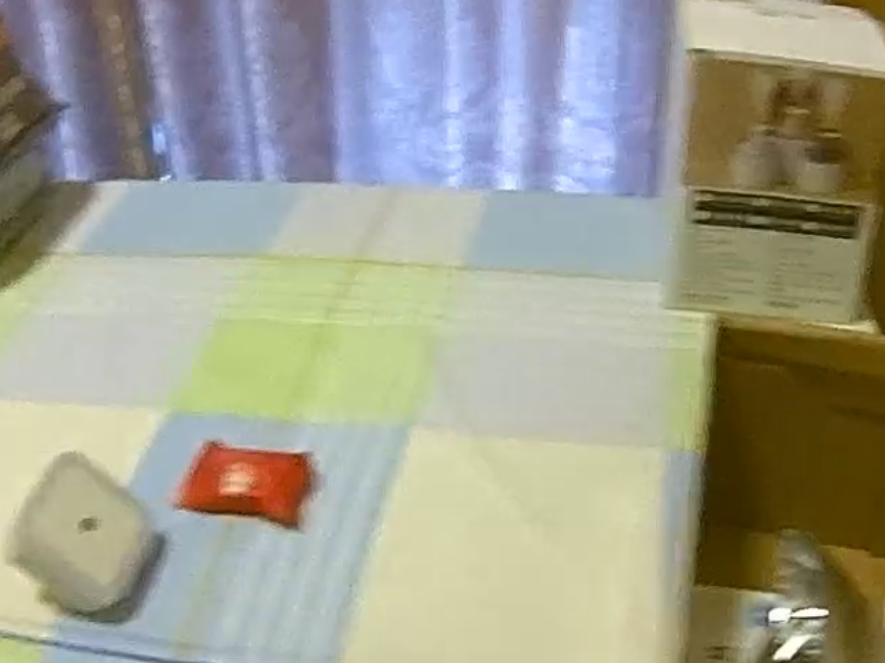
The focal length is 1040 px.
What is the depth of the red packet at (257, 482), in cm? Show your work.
Physical span ≈ 6.7 cm
Endpoints: (189, 472), (308, 491)
Span in pixels = √((308 - 189)² + (491 - 472)²) = 121 px
Depth = focal length · physical span / span in pixels = 1040 · 6.7 / 121 = 57.6 cm
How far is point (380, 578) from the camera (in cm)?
50.7
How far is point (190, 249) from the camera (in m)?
0.744
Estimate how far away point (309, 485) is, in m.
0.557
